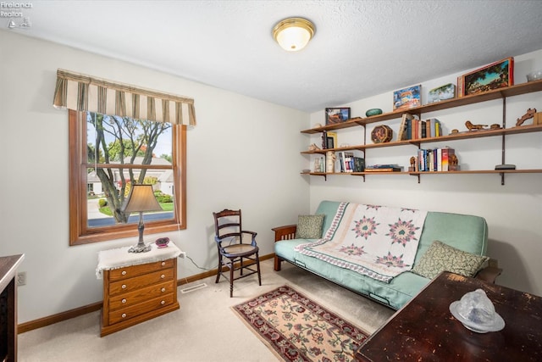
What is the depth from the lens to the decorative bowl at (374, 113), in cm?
299.8
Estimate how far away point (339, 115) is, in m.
3.52
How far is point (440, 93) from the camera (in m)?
2.50
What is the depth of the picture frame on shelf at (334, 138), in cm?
362.7
